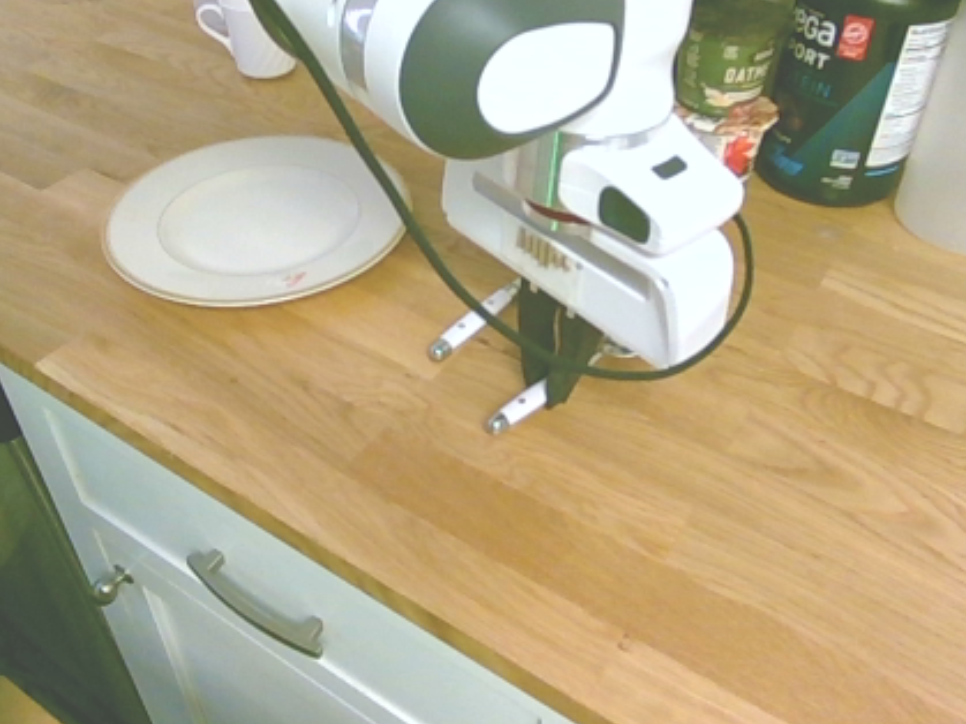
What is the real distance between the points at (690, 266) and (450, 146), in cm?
14.5
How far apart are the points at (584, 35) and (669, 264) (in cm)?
13.0
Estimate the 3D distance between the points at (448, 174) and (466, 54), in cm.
22.5
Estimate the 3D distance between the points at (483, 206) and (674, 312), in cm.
14.9
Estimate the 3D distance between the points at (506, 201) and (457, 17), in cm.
20.5
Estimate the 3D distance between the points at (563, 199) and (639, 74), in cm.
7.2
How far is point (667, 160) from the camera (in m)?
0.45
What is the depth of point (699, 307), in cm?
45.8
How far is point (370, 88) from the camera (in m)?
0.38
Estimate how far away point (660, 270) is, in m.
0.45
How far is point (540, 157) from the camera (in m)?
0.46
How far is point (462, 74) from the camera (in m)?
0.35
